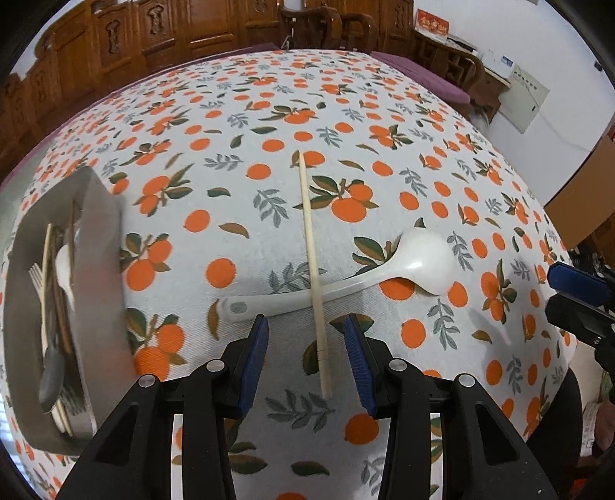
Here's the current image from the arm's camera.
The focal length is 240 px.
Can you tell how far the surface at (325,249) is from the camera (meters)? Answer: Looks like 0.162 meters.
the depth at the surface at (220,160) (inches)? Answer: Somewhere near 7.7 inches.
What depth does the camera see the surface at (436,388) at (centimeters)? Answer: Around 6.9 centimeters.
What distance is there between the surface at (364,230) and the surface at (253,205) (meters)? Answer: approx 0.086 meters
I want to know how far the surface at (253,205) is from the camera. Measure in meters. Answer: Close to 0.174 meters.
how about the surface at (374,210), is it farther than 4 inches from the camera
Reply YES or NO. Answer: YES
